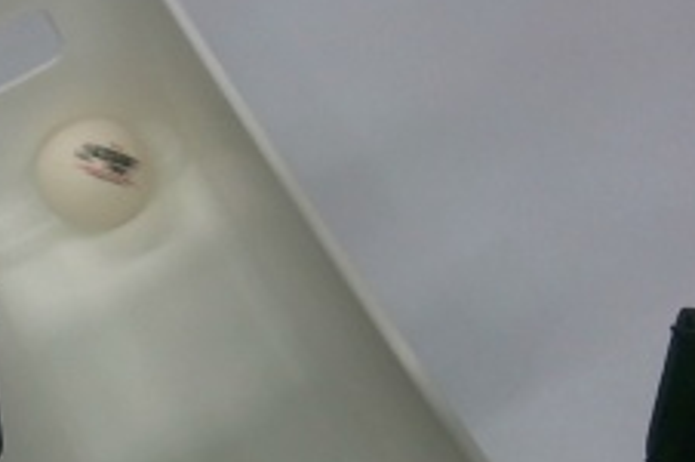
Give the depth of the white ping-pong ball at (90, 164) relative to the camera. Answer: 22.5 centimeters
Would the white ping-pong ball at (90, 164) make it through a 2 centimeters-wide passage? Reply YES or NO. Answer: NO
